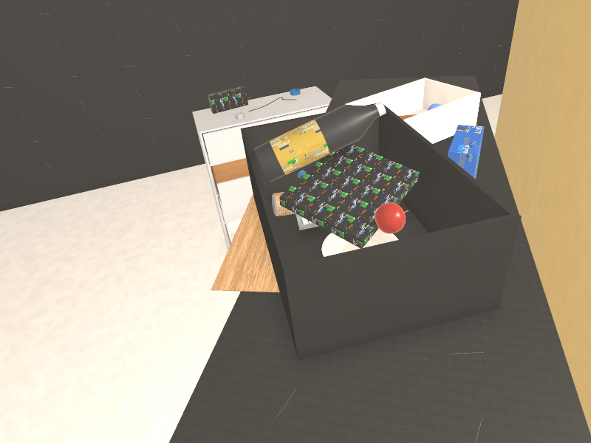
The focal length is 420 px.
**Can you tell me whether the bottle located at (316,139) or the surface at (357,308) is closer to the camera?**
The surface at (357,308).

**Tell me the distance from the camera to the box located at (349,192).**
0.910 metres.

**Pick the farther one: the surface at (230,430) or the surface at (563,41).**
The surface at (563,41).

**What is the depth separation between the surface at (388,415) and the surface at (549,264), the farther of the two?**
0.547 metres.

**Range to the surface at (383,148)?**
1.204 metres.

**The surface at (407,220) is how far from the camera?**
1.072 metres.

